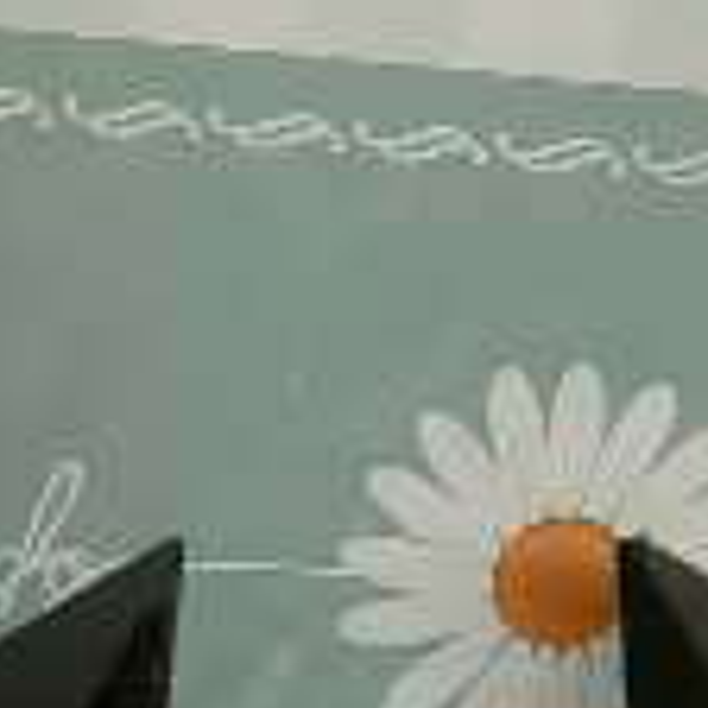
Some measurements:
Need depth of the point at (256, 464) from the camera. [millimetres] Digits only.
384
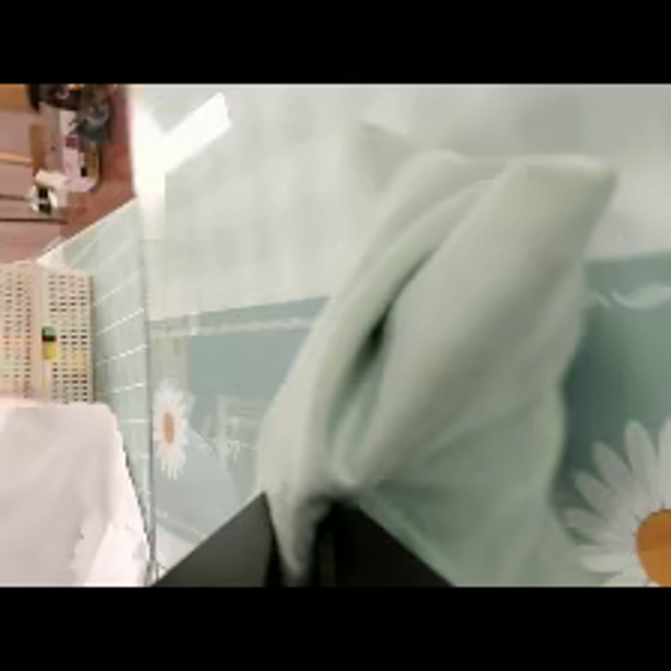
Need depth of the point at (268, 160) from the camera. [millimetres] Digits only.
596
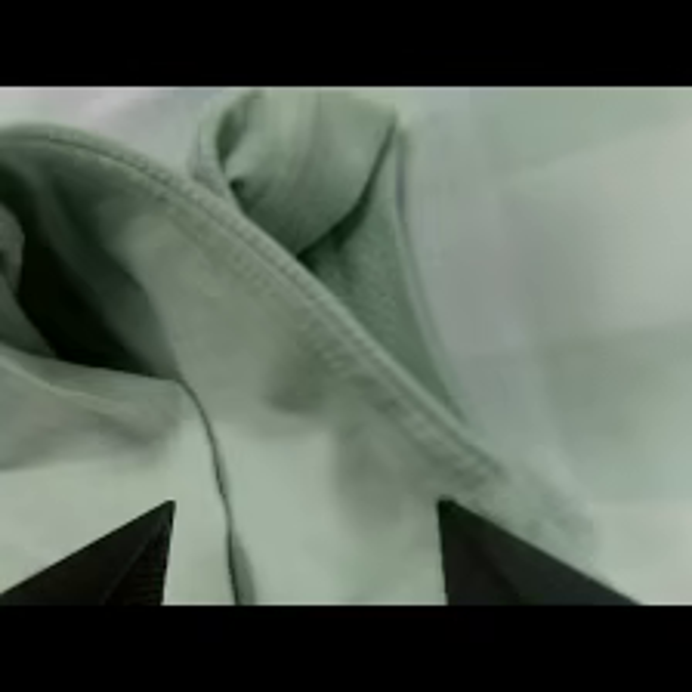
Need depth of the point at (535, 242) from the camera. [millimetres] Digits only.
166
